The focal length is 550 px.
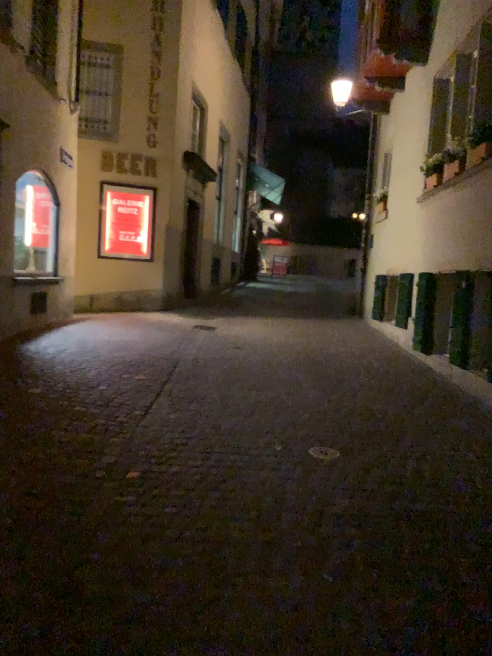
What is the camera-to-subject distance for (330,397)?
495 cm

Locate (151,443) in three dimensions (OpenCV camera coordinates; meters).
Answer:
(-0.63, 0.83, 3.71)

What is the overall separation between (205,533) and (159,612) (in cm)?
59

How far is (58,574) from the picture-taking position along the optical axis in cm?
220

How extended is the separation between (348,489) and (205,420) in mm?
1422

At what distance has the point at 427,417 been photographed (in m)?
4.57

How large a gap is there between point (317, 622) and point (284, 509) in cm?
90

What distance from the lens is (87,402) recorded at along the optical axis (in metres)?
4.49

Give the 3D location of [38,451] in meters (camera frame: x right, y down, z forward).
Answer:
(-1.25, 0.79, 3.32)

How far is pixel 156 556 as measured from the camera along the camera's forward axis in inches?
92.7

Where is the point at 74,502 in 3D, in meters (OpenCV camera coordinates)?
(-0.87, 0.93, 2.80)

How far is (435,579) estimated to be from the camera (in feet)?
7.45

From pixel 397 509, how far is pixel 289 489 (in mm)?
585

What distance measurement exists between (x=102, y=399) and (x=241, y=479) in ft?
5.93

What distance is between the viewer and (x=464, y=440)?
160 inches

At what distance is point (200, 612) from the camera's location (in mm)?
2021

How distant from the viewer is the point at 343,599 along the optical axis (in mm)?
2102
